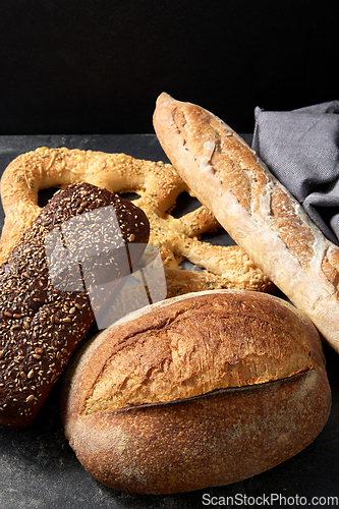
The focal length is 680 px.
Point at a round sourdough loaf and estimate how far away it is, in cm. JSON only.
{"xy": [195, 392], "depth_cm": 57.7}
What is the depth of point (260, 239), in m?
0.703
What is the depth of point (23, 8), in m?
0.866
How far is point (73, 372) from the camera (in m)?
0.638
